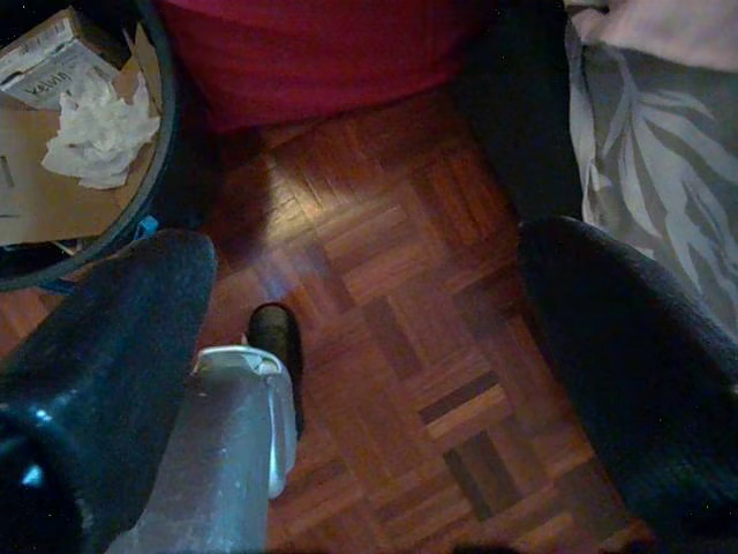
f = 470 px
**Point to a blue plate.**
I don't see any blue plate in this image.

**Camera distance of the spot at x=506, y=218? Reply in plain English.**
By my estimate, the spot at x=506, y=218 is 644 millimeters from the camera.

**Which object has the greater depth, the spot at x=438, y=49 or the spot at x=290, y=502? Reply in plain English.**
Between the spot at x=438, y=49 and the spot at x=290, y=502, the object deeper in the scene is the spot at x=290, y=502.

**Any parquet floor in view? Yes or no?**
Yes

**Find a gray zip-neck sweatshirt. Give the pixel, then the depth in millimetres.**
This image doesn't seem to have a gray zip-neck sweatshirt in it.

